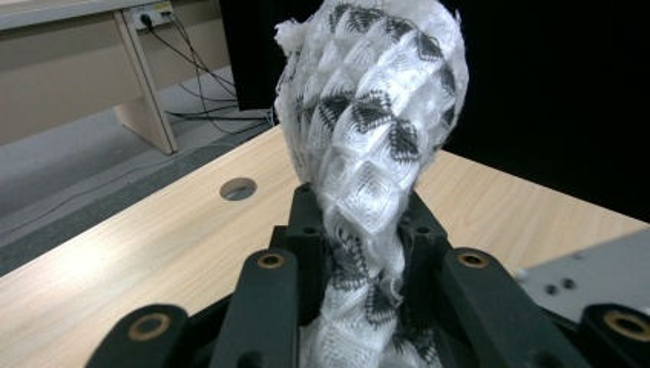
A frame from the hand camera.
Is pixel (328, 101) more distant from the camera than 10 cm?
Nope.
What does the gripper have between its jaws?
A white and dark grey patterned fabric
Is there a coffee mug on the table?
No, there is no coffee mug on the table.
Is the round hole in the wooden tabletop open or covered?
The round hole in the tabletop is open.
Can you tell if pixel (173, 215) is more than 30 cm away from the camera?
Yep.
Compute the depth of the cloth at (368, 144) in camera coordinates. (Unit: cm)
7.5
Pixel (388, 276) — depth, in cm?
7.6
